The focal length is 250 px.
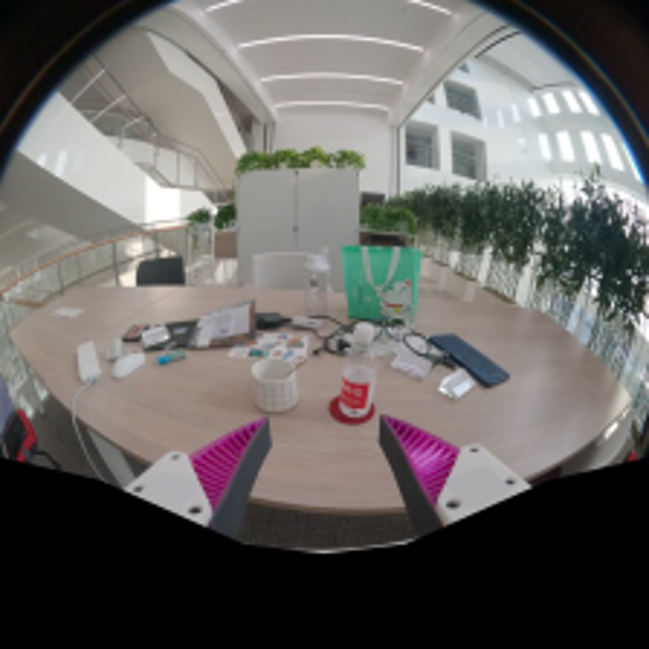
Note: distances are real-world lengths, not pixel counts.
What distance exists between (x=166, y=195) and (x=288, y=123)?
453.4 cm

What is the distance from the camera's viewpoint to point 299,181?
104.84 inches

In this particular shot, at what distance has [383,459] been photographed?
0.36m

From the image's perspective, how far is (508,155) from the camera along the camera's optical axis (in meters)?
3.40

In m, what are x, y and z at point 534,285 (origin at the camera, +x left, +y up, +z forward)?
(-2.470, 0.447, 2.188)

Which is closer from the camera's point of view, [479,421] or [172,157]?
[479,421]

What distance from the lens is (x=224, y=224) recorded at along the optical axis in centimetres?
304.3

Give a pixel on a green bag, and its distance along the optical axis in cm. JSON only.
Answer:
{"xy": [380, 282], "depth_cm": 79.7}

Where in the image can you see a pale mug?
(276, 375)

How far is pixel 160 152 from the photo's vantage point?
303.5 cm

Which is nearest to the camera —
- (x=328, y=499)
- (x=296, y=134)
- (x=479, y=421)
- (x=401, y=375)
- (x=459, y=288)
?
(x=328, y=499)

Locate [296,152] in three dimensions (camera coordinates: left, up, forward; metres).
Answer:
(0.364, 2.134, 2.620)

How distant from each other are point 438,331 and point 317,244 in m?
2.38

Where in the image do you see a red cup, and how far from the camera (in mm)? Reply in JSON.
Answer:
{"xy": [354, 398], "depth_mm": 425}

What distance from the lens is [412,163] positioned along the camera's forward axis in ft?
17.97

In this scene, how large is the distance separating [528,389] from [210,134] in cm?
610.8

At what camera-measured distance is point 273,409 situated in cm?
44.4

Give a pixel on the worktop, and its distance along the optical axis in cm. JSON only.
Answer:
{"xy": [175, 407], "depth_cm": 42.9}

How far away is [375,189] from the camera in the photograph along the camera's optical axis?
244.64 inches

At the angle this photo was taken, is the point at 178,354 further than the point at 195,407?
Yes

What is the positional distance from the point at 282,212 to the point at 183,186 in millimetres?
3239
